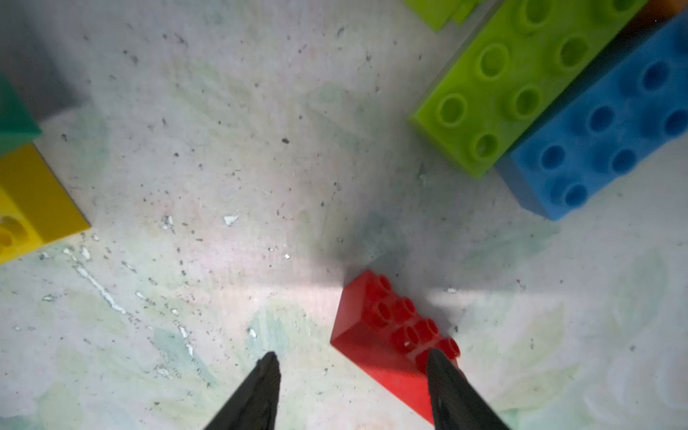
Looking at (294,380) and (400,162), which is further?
(294,380)

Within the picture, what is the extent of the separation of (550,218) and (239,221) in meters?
0.13

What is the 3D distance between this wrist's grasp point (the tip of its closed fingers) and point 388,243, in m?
0.05

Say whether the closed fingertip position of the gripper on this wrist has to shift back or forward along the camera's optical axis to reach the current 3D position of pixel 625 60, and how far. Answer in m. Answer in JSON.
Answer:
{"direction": "back", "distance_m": 0.023}

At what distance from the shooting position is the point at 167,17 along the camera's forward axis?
0.09 meters

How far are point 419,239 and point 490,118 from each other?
0.06 meters

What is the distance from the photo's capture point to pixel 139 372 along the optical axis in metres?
0.15

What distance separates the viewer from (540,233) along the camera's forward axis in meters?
0.11

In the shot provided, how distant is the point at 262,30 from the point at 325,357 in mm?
151

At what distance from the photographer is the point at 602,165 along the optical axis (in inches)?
3.19

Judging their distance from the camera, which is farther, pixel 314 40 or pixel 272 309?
pixel 272 309

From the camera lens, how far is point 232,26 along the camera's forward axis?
93 millimetres

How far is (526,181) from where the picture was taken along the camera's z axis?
0.09m

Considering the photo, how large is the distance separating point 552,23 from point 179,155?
0.470 ft

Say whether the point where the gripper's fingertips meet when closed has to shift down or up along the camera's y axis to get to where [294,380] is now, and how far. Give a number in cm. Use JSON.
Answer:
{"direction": "down", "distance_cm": 3.9}

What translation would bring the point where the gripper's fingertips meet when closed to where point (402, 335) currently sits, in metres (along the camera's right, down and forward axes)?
(0.021, -0.009, 0.001)

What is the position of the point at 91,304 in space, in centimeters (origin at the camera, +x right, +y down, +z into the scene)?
(-14.5, 4.4, 13.7)

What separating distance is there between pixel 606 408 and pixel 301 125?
22.5cm

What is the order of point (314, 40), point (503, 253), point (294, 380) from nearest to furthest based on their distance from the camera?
1. point (314, 40)
2. point (503, 253)
3. point (294, 380)

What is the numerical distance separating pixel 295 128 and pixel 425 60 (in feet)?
0.19

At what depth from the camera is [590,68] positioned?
0.08m

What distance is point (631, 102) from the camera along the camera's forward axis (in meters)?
0.07

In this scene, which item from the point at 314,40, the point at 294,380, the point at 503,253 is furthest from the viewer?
the point at 294,380

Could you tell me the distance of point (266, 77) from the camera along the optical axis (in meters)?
0.10

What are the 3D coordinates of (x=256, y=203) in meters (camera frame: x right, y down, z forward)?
(-0.043, -0.008, 0.114)

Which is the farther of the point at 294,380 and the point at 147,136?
the point at 294,380

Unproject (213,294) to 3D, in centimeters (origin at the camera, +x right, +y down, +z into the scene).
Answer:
(-7.3, 3.7, 13.1)
